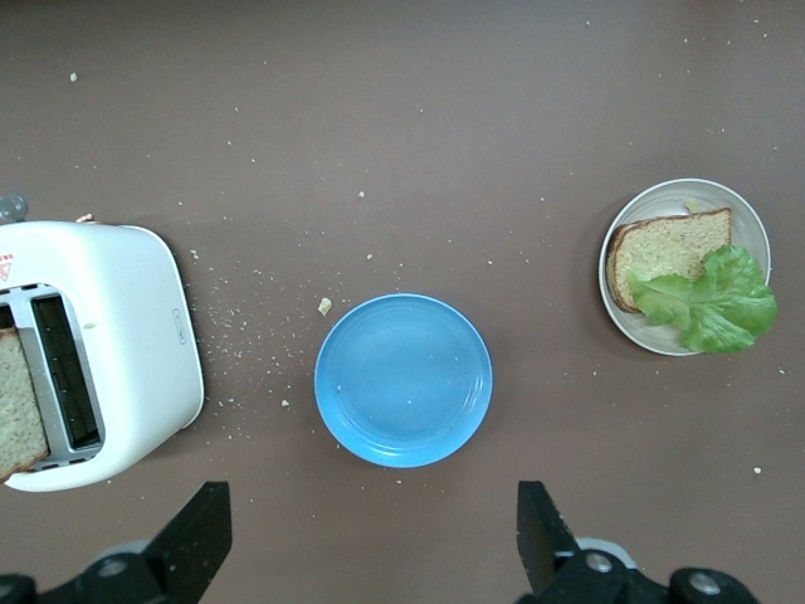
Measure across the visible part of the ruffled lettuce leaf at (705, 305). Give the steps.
True size ≈ 13.5 cm
Opposite edges: (651, 321), (769, 287)
Apparent size = sqrt((769 - 651)^2 + (321 - 287)^2) = 123 px
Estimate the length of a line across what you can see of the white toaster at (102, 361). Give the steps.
True size ≈ 21.5 cm
Opposite edges: (96, 224), (107, 476)
Apparent size = sqrt((107 - 96)^2 + (476 - 224)^2) = 252 px
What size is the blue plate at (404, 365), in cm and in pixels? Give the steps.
True size ≈ 19.7 cm
Opposite edges: (315, 381), (492, 381)
Apparent size = 492 - 315 = 177 px
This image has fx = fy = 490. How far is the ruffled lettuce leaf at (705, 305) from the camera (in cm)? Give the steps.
Distance = focal length * true size / apparent size = 490 * 13.5 / 123 = 53.8 cm
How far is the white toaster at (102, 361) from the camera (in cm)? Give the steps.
Distance = focal length * true size / apparent size = 490 * 21.5 / 252 = 41.8 cm
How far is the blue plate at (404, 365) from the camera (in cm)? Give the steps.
Distance = focal length * true size / apparent size = 490 * 19.7 / 177 = 54.5 cm
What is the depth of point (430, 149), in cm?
54.0
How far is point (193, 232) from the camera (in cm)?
53.8
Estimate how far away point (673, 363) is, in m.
0.576
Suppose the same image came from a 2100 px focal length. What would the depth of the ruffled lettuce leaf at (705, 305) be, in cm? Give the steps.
Distance = focal length * true size / apparent size = 2100 * 13.5 / 123 = 230.5 cm
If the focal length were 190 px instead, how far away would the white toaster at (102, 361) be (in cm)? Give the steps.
Distance = focal length * true size / apparent size = 190 * 21.5 / 252 = 16.2 cm
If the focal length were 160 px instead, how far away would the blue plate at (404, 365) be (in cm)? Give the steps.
Distance = focal length * true size / apparent size = 160 * 19.7 / 177 = 17.8 cm
